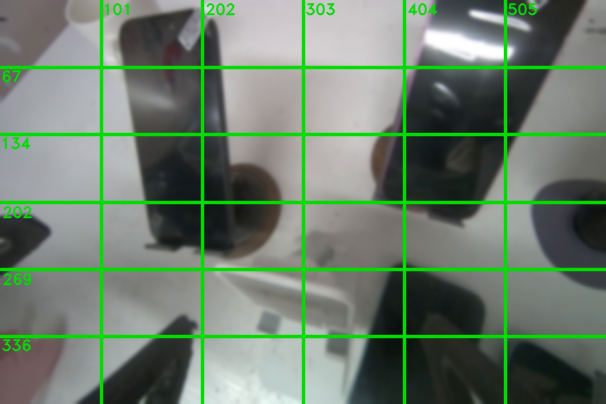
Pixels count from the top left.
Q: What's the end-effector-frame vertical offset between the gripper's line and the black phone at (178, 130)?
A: Up 4.9 centimeters
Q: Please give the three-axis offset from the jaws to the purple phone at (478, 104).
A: Right 10.7 centimeters / up 6.6 centimeters / forward 9.2 centimeters
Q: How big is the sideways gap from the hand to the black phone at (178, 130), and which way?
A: Left 8.8 centimeters
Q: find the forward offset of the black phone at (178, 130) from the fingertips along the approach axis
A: Approx. 10.2 centimeters
